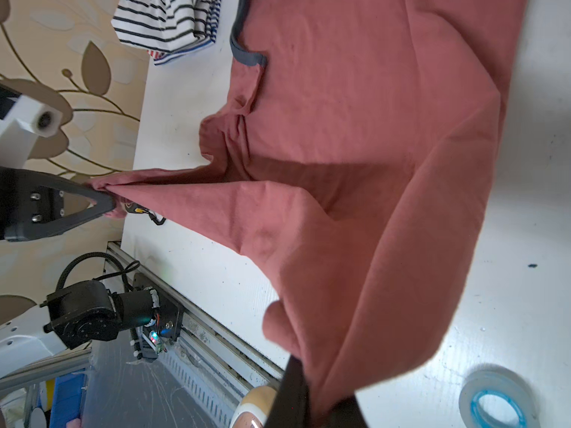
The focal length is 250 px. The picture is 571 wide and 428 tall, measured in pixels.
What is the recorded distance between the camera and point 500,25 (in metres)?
0.19

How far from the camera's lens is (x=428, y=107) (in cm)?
21.9

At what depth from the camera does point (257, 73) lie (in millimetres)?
377

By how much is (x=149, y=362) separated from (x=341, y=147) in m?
0.55

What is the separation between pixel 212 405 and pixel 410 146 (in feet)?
1.46

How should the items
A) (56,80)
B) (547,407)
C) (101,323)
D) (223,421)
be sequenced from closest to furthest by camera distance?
(547,407) → (223,421) → (101,323) → (56,80)

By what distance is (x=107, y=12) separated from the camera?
2.193 ft

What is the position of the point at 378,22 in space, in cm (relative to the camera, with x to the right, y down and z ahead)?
(10.3, -19.7, 26.2)

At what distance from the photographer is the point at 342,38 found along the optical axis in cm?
29.1

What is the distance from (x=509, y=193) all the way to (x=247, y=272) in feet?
1.05

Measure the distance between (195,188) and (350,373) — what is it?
0.882ft

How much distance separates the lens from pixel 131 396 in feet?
1.94

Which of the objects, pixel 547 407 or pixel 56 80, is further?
pixel 56 80

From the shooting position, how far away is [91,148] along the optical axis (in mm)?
697

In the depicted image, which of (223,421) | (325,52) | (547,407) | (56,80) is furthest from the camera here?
(56,80)

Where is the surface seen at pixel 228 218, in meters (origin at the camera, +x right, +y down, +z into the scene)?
(-0.063, 0.005, 0.300)

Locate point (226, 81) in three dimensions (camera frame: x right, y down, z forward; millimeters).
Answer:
(-99, -216, 448)

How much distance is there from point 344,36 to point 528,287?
0.30 metres

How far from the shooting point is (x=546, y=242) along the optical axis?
0.17 meters

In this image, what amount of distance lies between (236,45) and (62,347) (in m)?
0.51

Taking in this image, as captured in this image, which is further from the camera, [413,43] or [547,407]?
[413,43]

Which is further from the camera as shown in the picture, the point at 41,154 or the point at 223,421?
the point at 41,154

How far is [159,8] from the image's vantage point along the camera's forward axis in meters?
0.51
